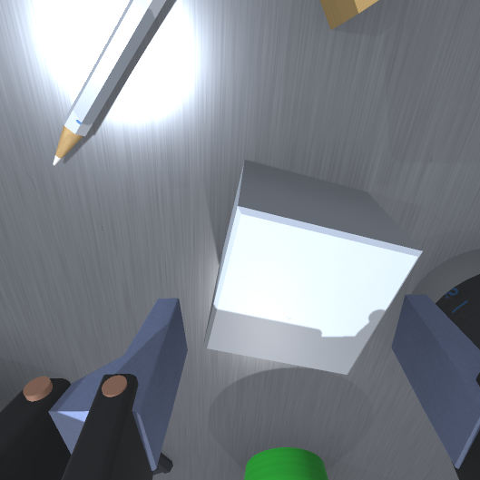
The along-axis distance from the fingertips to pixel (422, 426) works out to 4.8 cm.
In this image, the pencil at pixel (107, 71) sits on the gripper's left.
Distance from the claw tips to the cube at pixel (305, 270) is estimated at 2.2 cm.
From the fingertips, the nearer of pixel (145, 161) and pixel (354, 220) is pixel (354, 220).
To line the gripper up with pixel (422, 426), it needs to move 9.5 cm right.
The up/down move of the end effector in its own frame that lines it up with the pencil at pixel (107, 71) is 6.7 cm up.
